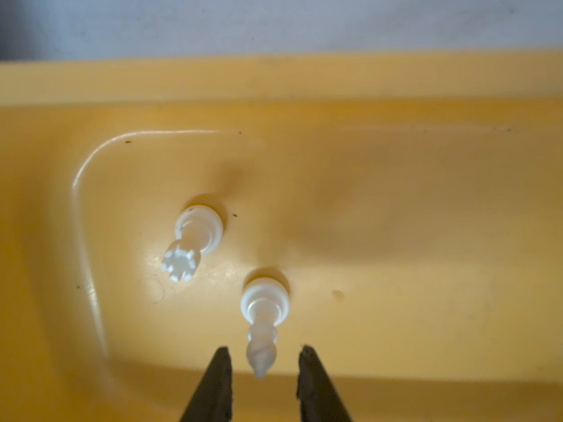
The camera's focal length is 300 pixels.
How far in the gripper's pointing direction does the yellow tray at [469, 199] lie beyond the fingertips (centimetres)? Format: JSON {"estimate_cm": 3.4}
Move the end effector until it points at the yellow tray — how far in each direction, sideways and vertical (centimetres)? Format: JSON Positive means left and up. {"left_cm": -7.6, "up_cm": 3.6}
